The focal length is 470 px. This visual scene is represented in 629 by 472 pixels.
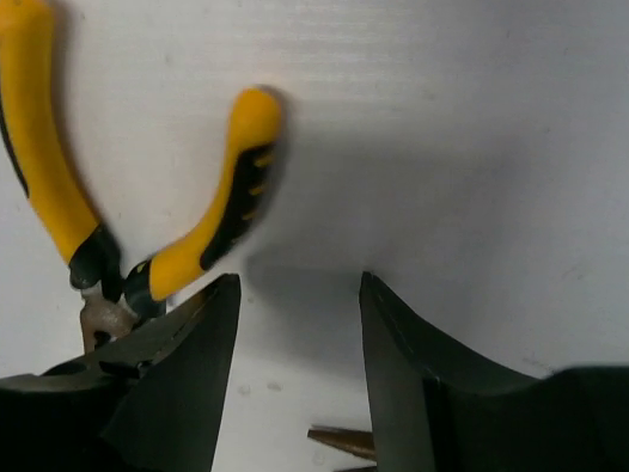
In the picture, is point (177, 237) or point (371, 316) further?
point (177, 237)

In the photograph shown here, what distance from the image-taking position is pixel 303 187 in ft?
0.431

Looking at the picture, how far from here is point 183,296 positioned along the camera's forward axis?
0.169m

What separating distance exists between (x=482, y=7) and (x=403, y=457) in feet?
0.290

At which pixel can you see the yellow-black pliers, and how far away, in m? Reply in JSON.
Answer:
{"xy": [59, 194], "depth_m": 0.139}

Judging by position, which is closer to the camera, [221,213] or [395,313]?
[395,313]

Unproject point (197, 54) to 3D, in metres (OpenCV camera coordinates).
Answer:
(-0.029, -0.045, 0.116)

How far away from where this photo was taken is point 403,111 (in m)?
0.113

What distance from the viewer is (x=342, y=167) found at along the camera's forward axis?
0.125m

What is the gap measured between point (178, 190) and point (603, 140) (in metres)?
0.114

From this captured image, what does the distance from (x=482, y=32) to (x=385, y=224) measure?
0.055 meters

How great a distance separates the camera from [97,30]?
0.386ft

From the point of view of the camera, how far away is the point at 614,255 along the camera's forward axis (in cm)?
12.2

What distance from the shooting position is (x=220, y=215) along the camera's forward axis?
0.436 feet

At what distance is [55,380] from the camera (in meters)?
0.066

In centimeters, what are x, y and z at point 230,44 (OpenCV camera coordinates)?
(-2.0, -4.6, 11.2)

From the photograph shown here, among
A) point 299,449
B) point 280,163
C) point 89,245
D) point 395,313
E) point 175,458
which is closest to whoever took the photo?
point 175,458

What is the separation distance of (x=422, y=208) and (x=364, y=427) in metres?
0.110
